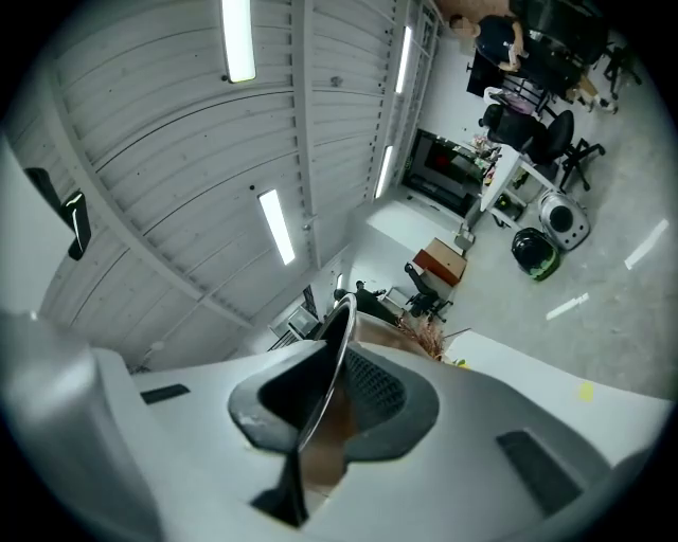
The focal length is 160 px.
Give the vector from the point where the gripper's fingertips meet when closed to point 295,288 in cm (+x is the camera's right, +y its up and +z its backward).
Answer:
(-96.8, -48.7, -340.7)

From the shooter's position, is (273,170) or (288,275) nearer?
(273,170)

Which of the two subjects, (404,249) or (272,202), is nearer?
(272,202)

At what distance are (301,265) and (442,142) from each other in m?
4.75

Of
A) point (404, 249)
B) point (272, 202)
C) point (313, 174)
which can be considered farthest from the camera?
point (404, 249)

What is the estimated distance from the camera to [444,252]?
9.302 feet

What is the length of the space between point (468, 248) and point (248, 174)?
13.997 feet

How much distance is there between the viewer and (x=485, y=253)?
2.14 m

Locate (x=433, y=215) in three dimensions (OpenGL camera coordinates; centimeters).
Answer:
(248.4, 127.9, -369.6)

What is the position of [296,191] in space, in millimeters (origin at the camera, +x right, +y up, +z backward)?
(-602, 1054, -2129)

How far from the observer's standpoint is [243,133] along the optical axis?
1143 mm

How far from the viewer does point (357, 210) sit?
3.75 metres

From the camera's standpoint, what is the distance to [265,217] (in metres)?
1.55

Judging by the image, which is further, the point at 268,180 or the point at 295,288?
the point at 295,288

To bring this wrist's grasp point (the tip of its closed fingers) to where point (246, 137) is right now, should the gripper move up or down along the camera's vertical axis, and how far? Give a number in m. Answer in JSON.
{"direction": "up", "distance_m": 1.307}

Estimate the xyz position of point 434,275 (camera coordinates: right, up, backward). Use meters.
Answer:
(1.875, -0.218, -2.820)

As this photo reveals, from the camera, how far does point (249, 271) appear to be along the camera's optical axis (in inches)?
90.53

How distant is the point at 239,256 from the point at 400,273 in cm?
332.2

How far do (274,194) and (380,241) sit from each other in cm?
262.1

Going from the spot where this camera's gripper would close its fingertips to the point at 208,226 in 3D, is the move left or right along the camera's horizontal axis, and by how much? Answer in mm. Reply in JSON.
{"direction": "left", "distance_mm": 1398}

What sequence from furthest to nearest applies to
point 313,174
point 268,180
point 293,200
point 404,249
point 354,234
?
1. point 354,234
2. point 404,249
3. point 293,200
4. point 313,174
5. point 268,180

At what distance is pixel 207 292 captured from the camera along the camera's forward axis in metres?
1.78

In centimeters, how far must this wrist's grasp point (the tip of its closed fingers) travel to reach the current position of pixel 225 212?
197.0

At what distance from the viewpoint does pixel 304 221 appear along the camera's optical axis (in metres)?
2.66

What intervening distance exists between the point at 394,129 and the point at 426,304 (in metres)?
3.78

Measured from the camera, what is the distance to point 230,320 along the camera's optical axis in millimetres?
2491

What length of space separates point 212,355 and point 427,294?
14.180 ft
